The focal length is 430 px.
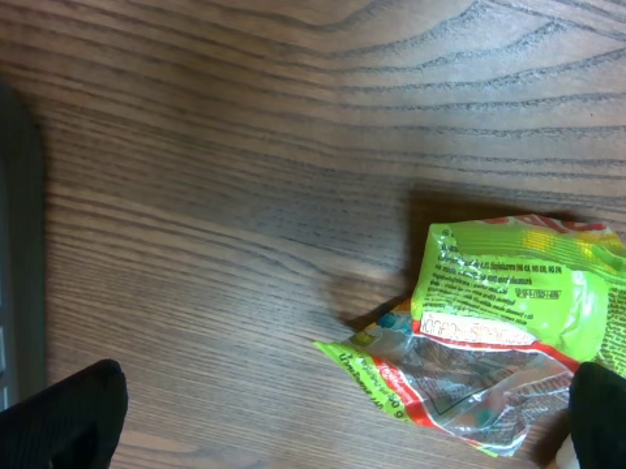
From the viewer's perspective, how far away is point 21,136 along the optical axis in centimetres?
20.0

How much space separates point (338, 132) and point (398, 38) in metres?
0.046

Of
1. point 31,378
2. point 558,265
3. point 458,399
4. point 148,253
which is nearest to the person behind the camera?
point 558,265

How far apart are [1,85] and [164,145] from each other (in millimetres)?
76

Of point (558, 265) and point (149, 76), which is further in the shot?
point (149, 76)

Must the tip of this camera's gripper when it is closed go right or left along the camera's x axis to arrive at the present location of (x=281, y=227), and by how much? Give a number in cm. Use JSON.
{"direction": "left", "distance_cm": 2.1}

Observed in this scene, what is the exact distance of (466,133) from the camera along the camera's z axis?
185 millimetres

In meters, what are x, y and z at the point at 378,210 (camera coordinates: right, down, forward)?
(0.032, -0.012, 0.205)

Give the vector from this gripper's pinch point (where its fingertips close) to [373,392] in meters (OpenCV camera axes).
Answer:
(0.024, 0.044, 0.111)

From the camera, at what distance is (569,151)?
7.13 inches

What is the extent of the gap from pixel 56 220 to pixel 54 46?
8.7cm

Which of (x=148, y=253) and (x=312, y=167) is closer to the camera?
(x=312, y=167)

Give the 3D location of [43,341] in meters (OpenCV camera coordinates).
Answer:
(-0.162, 0.065, 0.264)

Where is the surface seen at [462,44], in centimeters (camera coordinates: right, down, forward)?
(6.2, -7.8, 17.1)

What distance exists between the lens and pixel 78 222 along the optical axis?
0.230 meters

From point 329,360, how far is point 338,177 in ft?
0.359

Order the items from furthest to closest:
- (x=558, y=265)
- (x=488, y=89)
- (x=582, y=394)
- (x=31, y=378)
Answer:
(x=31, y=378)
(x=488, y=89)
(x=558, y=265)
(x=582, y=394)

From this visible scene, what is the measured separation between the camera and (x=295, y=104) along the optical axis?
0.190 metres

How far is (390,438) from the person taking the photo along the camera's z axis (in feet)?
0.867

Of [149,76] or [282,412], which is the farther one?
[282,412]

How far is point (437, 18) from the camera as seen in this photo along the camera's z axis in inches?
6.62

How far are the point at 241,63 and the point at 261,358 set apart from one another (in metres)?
0.161

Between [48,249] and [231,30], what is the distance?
15.6 centimetres

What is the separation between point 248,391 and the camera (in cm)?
26.3

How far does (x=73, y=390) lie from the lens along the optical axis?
3.20 inches

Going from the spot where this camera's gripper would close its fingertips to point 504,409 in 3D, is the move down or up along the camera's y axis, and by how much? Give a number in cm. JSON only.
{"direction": "down", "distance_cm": 5.0}

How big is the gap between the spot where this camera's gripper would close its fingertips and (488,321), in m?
0.099
